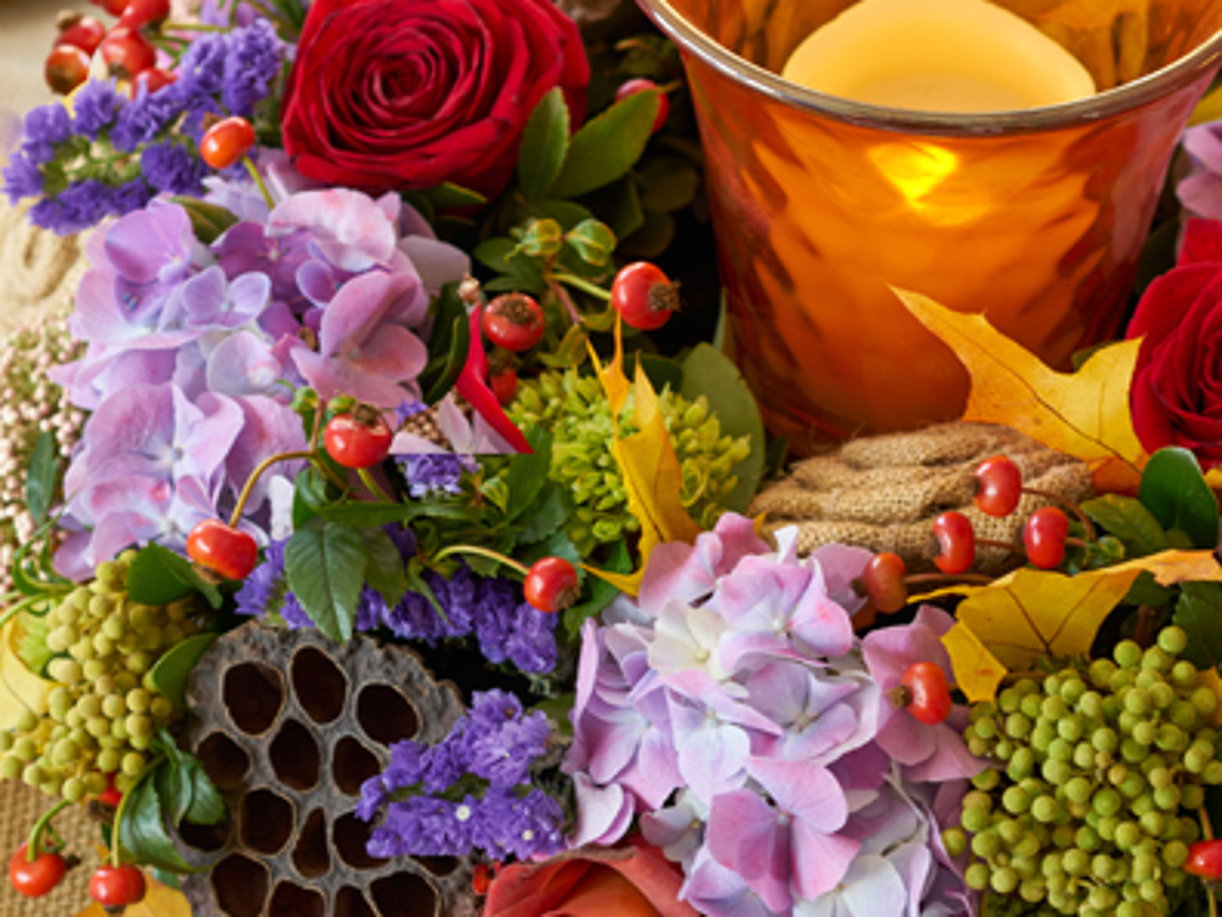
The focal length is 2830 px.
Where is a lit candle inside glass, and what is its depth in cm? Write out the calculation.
Pixel: (936, 57)
Opposite edges: (797, 47), (1093, 78)
Size in pixels = √((1093 − 797)² + (78 − 47)²) = 298 px
Physical size ≈ 7.4 cm
Distance from the camera = focal length × physical size / size in pixels = 2830 × 7.4 / 298 = 70.3 cm
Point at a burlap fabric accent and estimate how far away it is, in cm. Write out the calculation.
Pixel: (918, 492)
Opposite edges: (748, 507), (1093, 480)
Size in pixels = √((1093 − 748)² + (507 − 480)²) = 346 px
Physical size ≈ 7.5 cm
Distance from the camera = focal length × physical size / size in pixels = 2830 × 7.5 / 346 = 61.3 cm
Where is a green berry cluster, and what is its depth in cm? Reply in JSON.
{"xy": [1093, 795], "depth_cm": 58.0}
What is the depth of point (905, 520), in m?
0.602
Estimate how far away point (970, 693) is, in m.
0.584
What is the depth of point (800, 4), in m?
0.703
